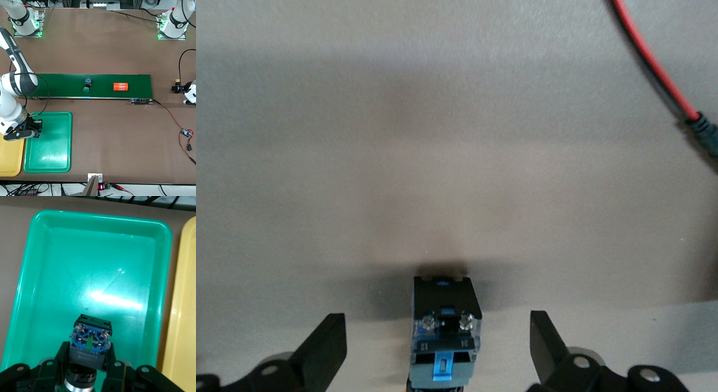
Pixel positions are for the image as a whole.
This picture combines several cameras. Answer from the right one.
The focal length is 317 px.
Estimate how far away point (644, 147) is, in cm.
14.7
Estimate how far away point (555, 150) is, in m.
0.14
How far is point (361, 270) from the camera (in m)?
0.15
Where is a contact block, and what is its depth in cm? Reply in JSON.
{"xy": [443, 335], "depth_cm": 13.7}
